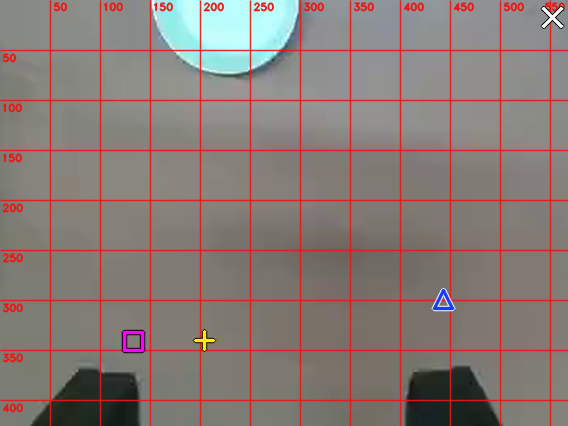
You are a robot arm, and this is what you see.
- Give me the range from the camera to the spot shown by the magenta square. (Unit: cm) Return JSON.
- {"value_cm": 65.3}
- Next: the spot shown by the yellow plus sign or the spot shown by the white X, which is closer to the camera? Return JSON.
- {"value": "spot shown by the white X"}
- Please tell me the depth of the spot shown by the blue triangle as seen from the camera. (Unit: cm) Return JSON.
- {"value_cm": 61.6}
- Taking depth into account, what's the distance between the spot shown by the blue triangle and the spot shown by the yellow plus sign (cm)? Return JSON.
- {"value_cm": 24.1}
